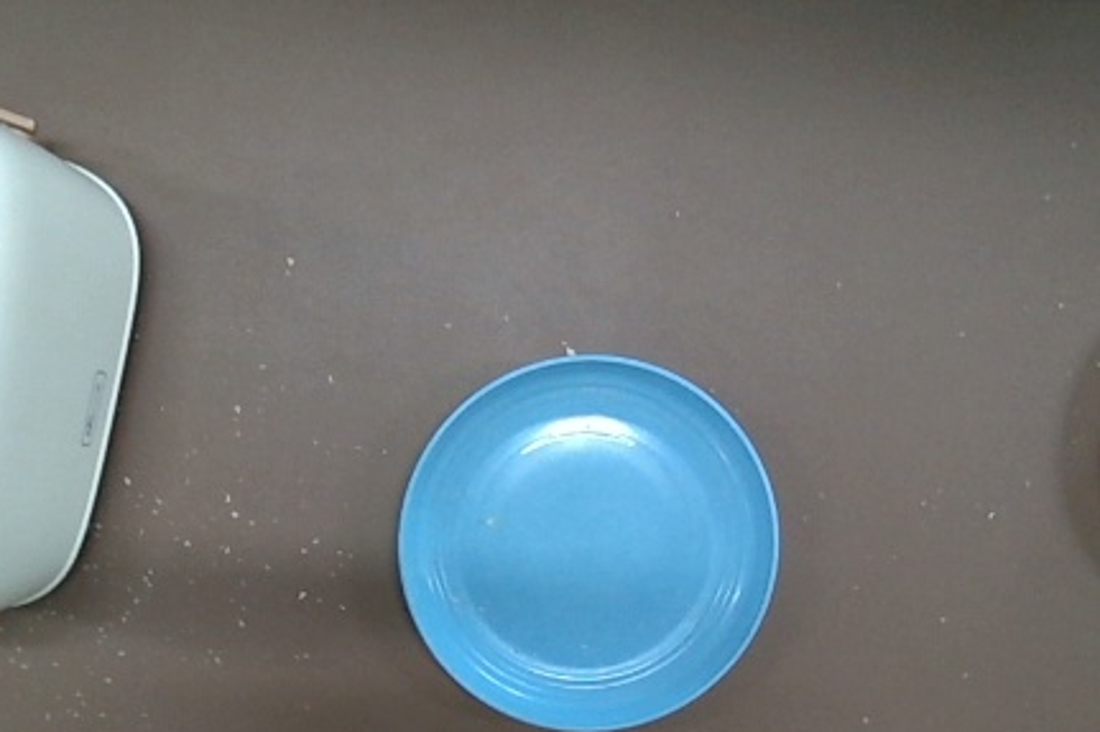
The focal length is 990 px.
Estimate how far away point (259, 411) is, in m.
0.527
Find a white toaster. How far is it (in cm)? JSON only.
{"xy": [6, 358], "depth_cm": 37.9}
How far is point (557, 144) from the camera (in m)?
0.522
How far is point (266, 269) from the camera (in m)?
0.521
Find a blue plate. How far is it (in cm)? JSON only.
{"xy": [588, 541], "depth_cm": 53.4}
